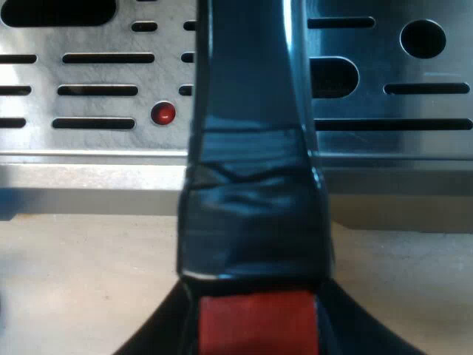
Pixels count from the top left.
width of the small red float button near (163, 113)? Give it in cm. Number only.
1.1
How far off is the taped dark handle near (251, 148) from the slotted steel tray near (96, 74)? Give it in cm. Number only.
13.8
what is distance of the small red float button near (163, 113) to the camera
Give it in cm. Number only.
19.7
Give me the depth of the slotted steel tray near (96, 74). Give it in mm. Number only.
204
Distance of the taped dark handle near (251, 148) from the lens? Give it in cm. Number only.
9.2
